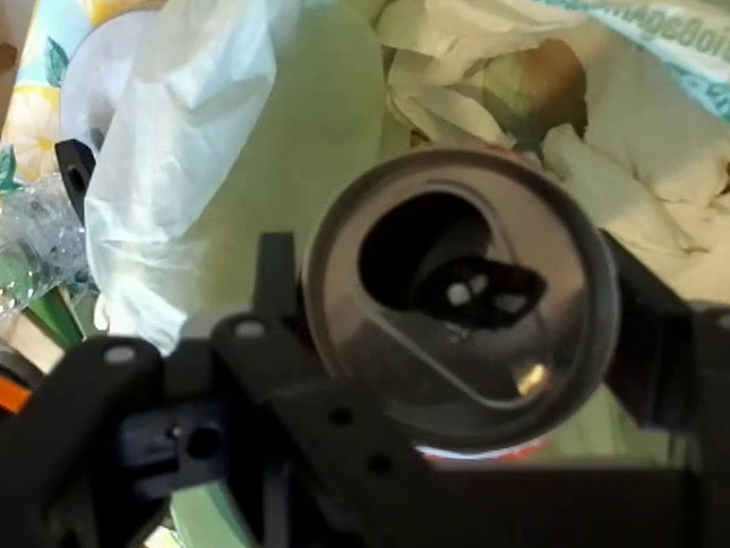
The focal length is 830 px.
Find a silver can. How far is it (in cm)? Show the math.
Pixel: (460, 282)
Edge pixels: (341, 193), (585, 398)
Size in pixels = sqrt((585 - 341)^2 + (398 - 193)^2) = 319 px
True size ≈ 5.2 cm
Depth = focal length * true size / size in pixels = 830 * 5.2 / 319 = 13.5 cm
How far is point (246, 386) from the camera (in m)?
0.109
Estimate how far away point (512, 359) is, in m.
0.135
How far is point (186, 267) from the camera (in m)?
0.255
